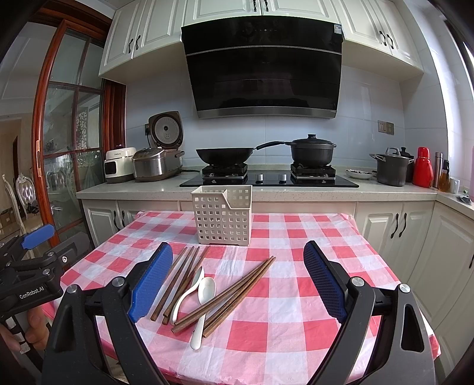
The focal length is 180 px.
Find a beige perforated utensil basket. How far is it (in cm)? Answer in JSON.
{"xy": [222, 209], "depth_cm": 45.3}
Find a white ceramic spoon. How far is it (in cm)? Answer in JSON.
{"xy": [206, 290], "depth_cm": 30.2}
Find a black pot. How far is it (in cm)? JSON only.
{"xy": [392, 166], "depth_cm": 66.8}
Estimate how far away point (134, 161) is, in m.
0.93
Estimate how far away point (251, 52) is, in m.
0.78
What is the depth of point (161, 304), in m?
0.27
